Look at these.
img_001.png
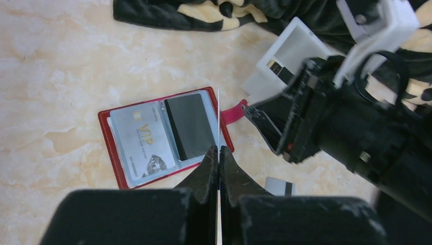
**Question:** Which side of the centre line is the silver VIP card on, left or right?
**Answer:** left

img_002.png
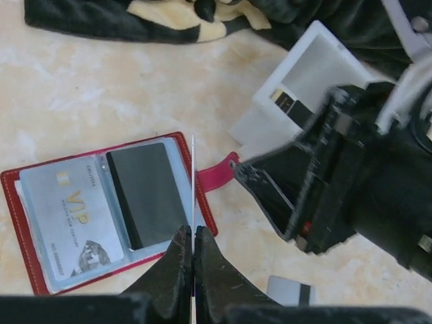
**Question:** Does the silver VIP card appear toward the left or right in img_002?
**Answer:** left

